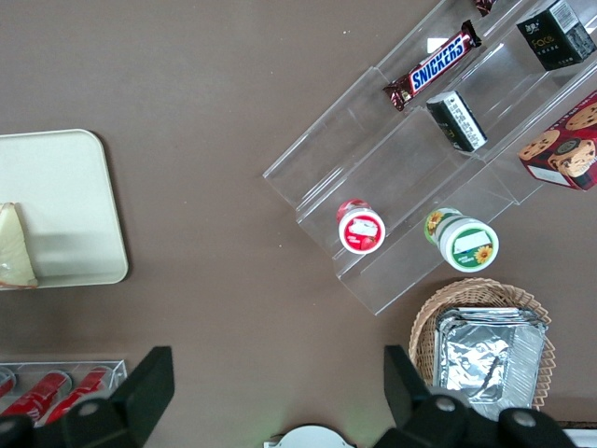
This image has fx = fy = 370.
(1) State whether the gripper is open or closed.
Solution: The gripper is open, with its two black fingers apart.
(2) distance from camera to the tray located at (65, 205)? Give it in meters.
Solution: The tray located at (65, 205) sits about 0.610 metres away.
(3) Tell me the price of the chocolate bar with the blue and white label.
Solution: I can't tell its price from the photo.
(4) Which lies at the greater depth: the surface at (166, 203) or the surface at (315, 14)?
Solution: It would be the surface at (166, 203).
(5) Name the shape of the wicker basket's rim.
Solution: Round
